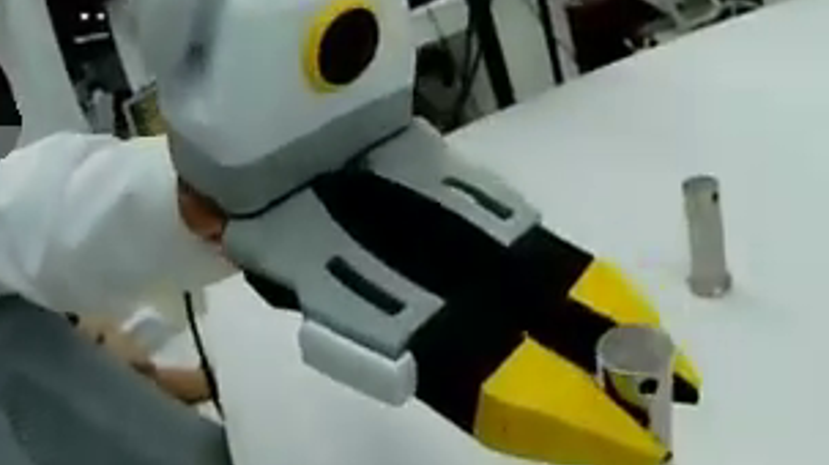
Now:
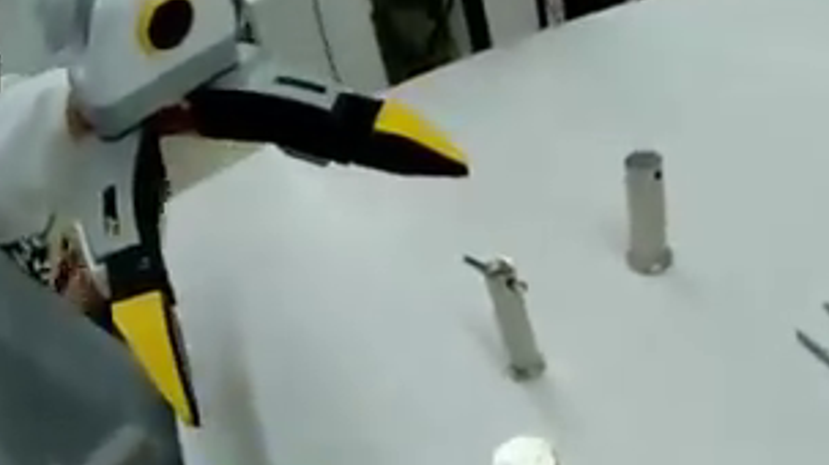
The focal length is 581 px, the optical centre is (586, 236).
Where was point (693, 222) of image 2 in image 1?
[748, 246]
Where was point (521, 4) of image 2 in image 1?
[539, 61]
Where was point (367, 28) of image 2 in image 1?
hidden
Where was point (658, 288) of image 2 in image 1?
[721, 309]
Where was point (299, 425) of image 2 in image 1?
out of view
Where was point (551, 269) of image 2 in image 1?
hidden
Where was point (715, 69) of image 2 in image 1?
[744, 103]
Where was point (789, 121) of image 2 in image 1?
[823, 145]
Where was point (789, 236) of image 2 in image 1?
out of view
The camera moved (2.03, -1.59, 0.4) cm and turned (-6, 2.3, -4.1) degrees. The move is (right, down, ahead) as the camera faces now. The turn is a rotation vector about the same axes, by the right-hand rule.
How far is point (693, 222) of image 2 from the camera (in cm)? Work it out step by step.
In image 1: (748, 246)
Lens distortion: small
With the camera's turn undone = (748, 246) rotated by (6, -2.3, 4.1) degrees = (725, 196)
Parallax in x = 725 - 693 = 32 px
Pixels from centre = 725 - 586 = 139 px
Depth = (focal length · move right - pixels from centre · move ahead) / parallax = (581 · 2.03 - 139 · 0.4) / 32 = (1179.43 - 55.6) / 32 = 1123.83 / 32 = 35.1 cm
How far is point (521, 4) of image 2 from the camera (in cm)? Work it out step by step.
In image 1: (539, 61)
Lens distortion: too large to triangulate
Estimated depth ≈ 205.3 cm
